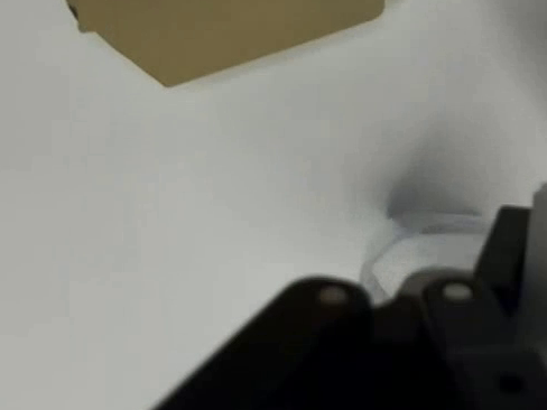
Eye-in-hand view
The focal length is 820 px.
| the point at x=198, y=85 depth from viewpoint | 346mm |
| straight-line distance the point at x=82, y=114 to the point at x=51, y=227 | 50mm |
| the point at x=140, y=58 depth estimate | 305mm |
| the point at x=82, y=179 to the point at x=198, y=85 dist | 62mm |
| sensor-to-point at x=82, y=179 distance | 356mm |
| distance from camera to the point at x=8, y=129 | 353mm |
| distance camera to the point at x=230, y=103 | 347mm |
